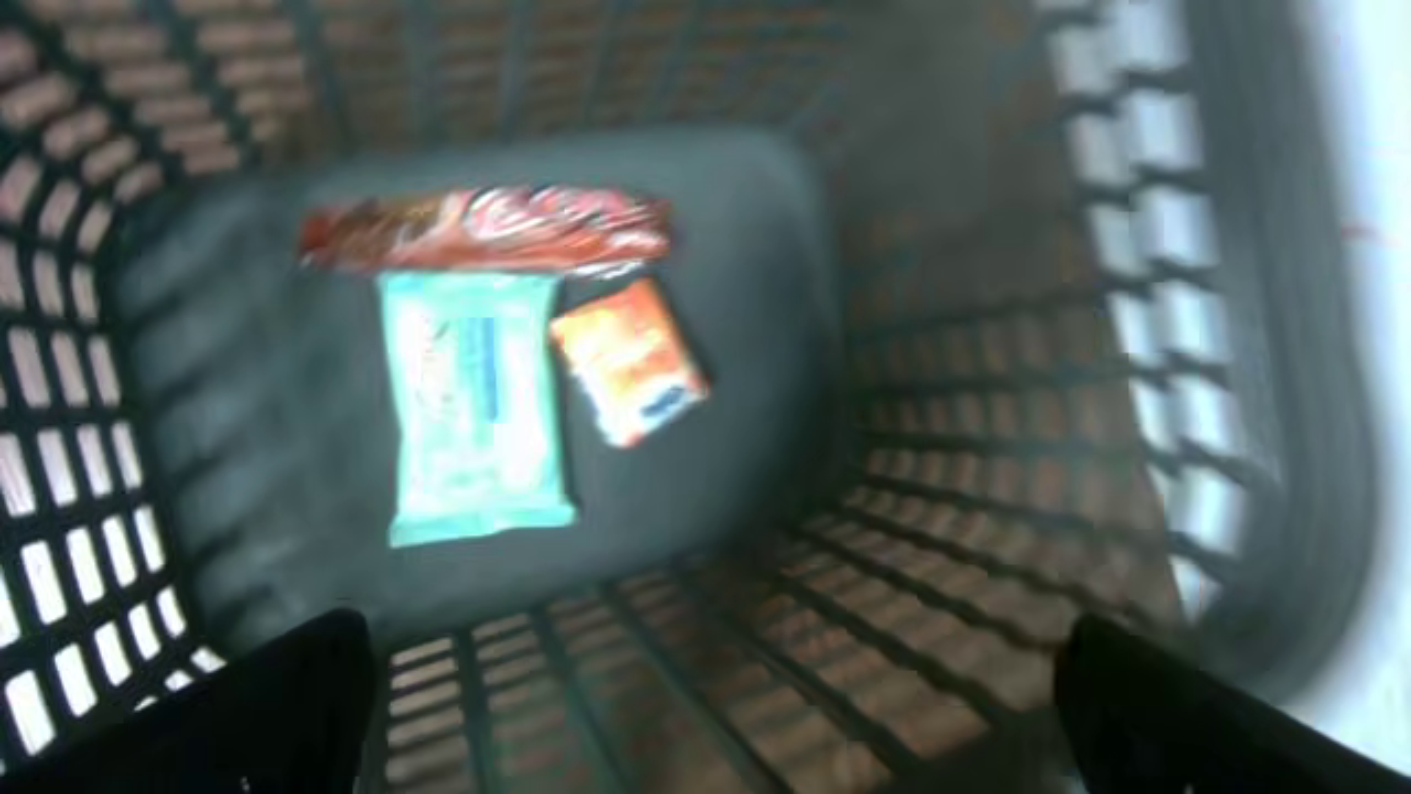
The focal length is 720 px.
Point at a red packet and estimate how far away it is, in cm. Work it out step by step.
Location: (488, 228)
Edges: (307, 221), (669, 235)
Size in pixels = √((669 - 307)² + (235 - 221)²) = 362 px
Real size ≈ 17.0 cm
Depth = focal length · real size / size in pixels = 720 · 17.0 / 362 = 33.8 cm
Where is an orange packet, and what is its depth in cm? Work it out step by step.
Location: (629, 362)
Edges: (597, 298), (661, 426)
Size in pixels = √((661 - 597)² + (426 - 298)²) = 143 px
Real size ≈ 7.3 cm
Depth = focal length · real size / size in pixels = 720 · 7.3 / 143 = 36.8 cm
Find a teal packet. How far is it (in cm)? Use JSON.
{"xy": [470, 402], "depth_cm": 34.4}
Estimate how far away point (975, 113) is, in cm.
31.8
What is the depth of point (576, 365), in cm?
35.9
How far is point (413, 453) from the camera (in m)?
0.335
